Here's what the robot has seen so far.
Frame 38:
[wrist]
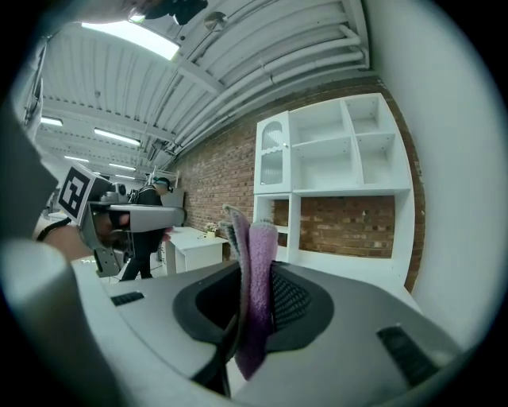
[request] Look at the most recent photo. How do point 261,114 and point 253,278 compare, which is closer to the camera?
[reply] point 253,278
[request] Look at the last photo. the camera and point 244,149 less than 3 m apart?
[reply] yes
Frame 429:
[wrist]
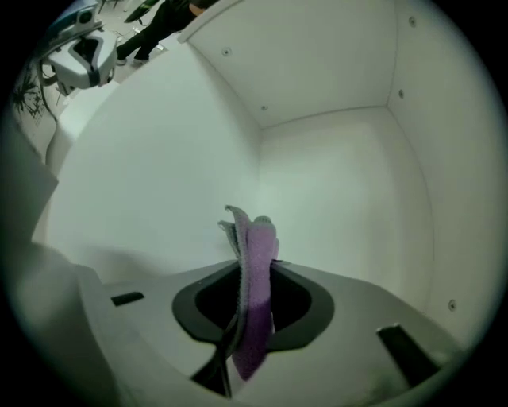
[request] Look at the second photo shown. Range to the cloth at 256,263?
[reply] approx. 0.09 m
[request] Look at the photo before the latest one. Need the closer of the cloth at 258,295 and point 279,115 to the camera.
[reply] the cloth at 258,295
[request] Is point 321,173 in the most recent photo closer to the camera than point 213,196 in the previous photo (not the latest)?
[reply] yes
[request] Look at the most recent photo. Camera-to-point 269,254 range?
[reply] approx. 0.10 m
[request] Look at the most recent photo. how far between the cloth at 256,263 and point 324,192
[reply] approx. 0.16 m
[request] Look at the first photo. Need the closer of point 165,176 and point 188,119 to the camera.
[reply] point 188,119
